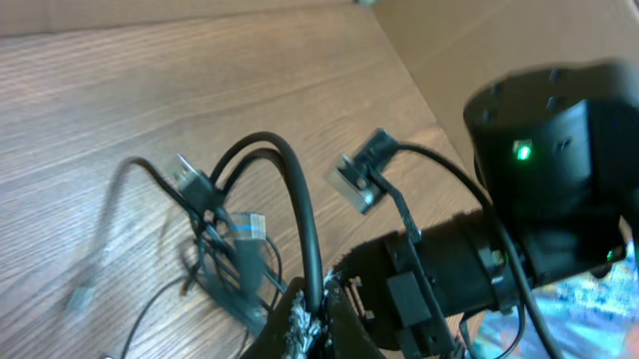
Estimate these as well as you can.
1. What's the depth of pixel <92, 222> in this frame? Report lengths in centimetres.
36.4
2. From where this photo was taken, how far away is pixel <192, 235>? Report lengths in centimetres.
42.2
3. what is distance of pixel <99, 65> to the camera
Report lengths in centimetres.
42.3
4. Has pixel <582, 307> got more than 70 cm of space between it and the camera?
Yes.
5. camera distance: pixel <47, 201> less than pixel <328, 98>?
Yes.
